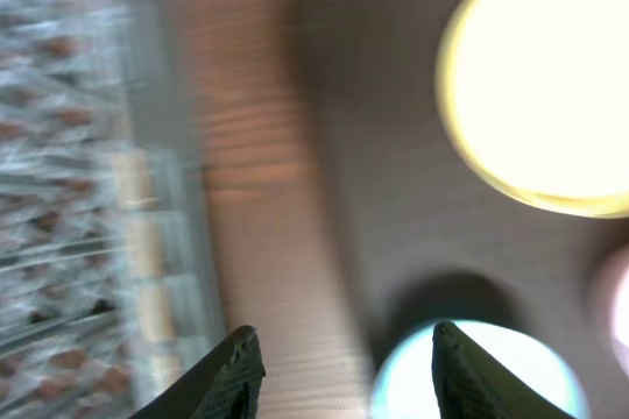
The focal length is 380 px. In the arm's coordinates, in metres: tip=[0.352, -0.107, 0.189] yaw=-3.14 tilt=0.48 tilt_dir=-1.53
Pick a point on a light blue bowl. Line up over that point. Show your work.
Light blue bowl: pixel (403, 397)
Spot straight below the gripper: (340, 261)
Gap right in the image: about 0.049 m
Gap up in the image: about -0.101 m
Image right, in the arm's axes = (cos(yaw), sin(yaw)) = (cos(-3.14), sin(-3.14)) = (-1.000, -0.002)
Image up, in the arm's axes = (-sin(yaw), cos(yaw)) = (0.002, -1.000)
Move = gap right * image right + gap up * image up = 0.049 * (-1.000, -0.002) + (-0.101) * (0.002, -1.000) = (-0.049, 0.101) m
Goal = tip + move = (0.352, -0.107) + (-0.049, 0.101) = (0.303, -0.006) m
Length of the move = sqrt((-0.049)^2 + 0.101^2) = 0.112 m
Lined up before moving (within 0.02 m)? 0.112 >= 0.02, so no
